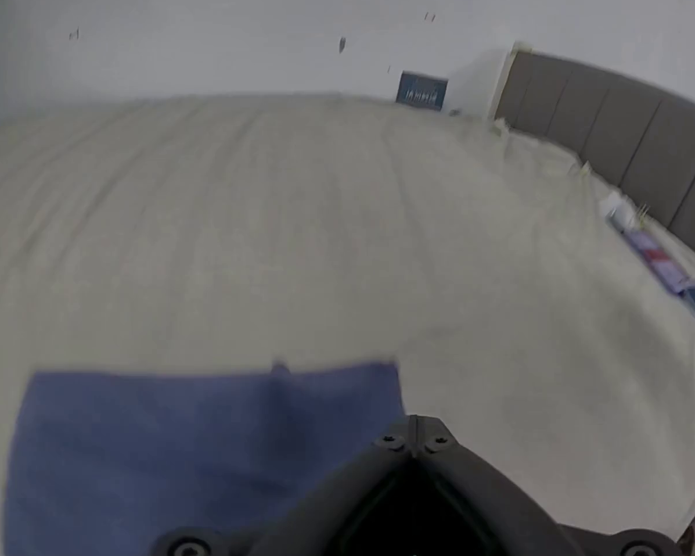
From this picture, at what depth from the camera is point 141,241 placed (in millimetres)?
281

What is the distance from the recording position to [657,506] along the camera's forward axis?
0.124 m

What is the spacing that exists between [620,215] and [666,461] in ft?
1.477

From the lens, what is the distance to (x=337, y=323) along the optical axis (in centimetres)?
24.1

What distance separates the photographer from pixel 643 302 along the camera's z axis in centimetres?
29.6

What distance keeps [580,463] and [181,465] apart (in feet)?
0.819

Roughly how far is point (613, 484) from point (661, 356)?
0.182 meters

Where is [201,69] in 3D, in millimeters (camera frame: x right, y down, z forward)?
(-508, -656, 878)

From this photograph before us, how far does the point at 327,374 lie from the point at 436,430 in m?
0.121

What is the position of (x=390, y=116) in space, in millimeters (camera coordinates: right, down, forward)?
(96, -413, 774)

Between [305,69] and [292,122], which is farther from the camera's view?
[305,69]

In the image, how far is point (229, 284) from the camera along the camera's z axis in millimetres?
256

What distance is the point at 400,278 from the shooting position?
0.940 ft

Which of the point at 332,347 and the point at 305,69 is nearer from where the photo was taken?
the point at 332,347

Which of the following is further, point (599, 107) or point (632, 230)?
point (599, 107)

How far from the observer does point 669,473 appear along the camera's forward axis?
140mm

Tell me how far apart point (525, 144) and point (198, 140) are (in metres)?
0.755

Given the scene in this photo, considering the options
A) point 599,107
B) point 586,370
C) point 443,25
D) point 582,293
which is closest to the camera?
point 586,370

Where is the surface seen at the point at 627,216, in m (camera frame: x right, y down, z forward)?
(0.470, -0.107, 0.411)

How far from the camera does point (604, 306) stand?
0.933 feet

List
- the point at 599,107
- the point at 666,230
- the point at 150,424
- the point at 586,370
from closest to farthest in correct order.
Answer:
the point at 150,424, the point at 586,370, the point at 666,230, the point at 599,107

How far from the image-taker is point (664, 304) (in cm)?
29.8

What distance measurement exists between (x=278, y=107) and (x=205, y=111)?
178 mm
